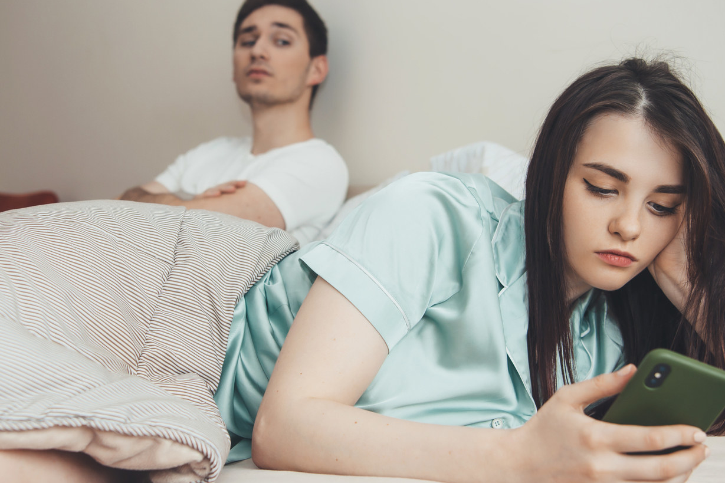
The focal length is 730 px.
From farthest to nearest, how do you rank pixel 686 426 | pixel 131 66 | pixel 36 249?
pixel 131 66, pixel 36 249, pixel 686 426

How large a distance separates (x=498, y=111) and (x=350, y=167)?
510mm

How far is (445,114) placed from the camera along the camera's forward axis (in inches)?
67.2

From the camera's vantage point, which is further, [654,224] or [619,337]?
[619,337]

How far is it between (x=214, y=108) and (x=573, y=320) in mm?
1670

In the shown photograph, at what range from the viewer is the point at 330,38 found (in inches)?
80.4

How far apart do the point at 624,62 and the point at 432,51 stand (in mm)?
852

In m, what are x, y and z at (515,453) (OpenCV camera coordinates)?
(0.14, 0.20, 0.70)

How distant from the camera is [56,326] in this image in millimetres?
734

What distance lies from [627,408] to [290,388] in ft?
1.04

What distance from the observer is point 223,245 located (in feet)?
3.16

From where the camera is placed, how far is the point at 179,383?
2.59 feet

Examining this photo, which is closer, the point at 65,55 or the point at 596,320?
the point at 596,320

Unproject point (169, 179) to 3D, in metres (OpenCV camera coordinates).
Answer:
(-0.57, -0.18, 2.11)

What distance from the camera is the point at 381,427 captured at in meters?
0.73

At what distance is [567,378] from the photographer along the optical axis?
0.93 meters

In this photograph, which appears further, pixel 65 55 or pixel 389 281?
pixel 65 55

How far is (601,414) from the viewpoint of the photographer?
1.01 metres

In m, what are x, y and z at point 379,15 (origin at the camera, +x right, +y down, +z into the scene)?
(0.04, -0.58, 1.88)

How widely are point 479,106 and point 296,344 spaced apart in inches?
40.0

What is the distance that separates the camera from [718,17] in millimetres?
1289

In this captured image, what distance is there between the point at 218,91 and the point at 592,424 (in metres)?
1.96

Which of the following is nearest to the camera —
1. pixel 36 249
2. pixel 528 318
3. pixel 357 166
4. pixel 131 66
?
pixel 36 249
